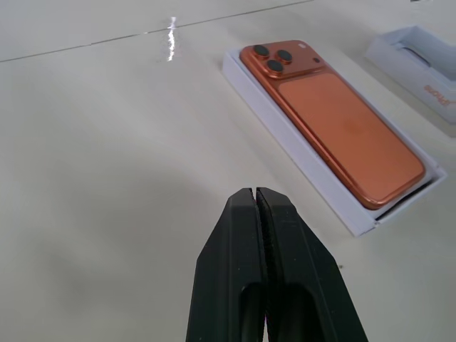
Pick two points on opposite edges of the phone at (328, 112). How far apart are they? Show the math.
Real size ≈ 15.3 cm
Edges: (266, 44), (401, 194)
Size in pixels = √((401 − 266)² + (194 − 44)²) = 202 px
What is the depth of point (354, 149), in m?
0.187
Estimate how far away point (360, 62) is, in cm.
31.2
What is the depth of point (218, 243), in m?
0.068
